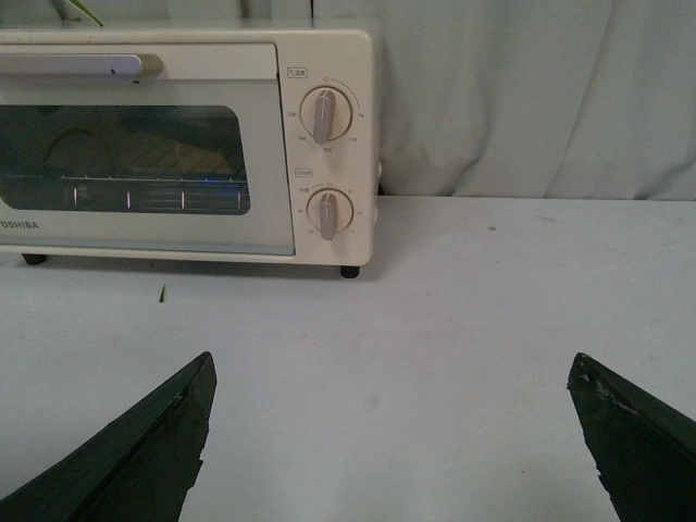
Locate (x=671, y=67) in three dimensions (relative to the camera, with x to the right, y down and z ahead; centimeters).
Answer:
(32.9, -20.2, 43.7)

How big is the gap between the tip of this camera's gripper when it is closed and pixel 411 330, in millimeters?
240

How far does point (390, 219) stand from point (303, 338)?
0.214 m

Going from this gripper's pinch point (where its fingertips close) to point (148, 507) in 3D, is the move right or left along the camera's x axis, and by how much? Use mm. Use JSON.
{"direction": "left", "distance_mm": 42}

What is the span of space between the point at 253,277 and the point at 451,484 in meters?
0.240

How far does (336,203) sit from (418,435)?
0.172m

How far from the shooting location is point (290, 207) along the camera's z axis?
341 millimetres

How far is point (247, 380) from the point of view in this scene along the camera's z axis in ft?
0.962

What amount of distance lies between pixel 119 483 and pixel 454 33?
47.7 centimetres

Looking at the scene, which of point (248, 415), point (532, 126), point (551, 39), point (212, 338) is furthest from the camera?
point (532, 126)

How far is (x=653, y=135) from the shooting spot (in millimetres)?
478

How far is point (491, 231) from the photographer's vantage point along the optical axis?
1.538 ft

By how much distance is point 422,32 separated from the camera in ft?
1.429

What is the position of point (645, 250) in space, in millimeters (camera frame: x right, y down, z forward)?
(300, -16, 433)

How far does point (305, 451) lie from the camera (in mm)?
247

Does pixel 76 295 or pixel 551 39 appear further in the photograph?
pixel 551 39

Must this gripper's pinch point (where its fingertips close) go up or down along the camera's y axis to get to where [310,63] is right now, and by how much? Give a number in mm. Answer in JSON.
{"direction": "up", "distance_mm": 154}

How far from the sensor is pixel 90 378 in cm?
29.5

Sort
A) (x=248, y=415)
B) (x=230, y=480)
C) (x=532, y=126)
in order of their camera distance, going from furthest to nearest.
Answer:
(x=532, y=126) → (x=248, y=415) → (x=230, y=480)

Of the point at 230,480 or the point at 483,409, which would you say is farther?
the point at 483,409

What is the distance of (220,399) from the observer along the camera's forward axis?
279 mm

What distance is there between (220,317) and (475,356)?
0.655 feet

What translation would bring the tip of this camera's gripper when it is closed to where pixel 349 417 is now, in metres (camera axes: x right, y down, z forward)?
(-0.007, 0.071, 0.167)

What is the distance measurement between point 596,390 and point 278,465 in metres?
0.195

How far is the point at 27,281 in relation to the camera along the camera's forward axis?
1.289 ft

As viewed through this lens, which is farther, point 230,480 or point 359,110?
point 359,110

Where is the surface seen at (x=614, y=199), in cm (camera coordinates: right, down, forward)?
(32.9, -8.3, 53.1)
